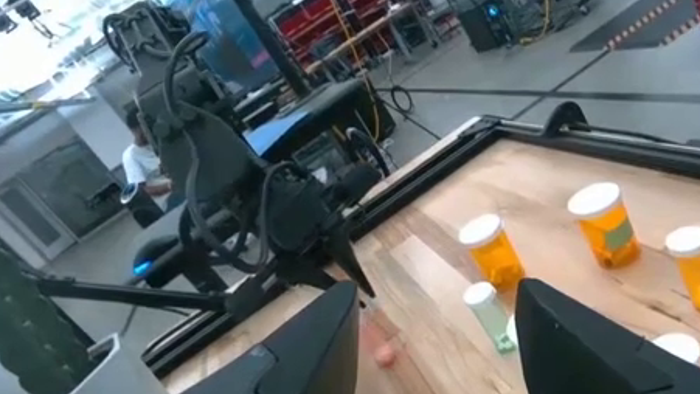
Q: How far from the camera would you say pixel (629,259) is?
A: 426 mm
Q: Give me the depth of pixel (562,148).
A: 682 mm
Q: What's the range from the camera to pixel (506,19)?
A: 5317 mm
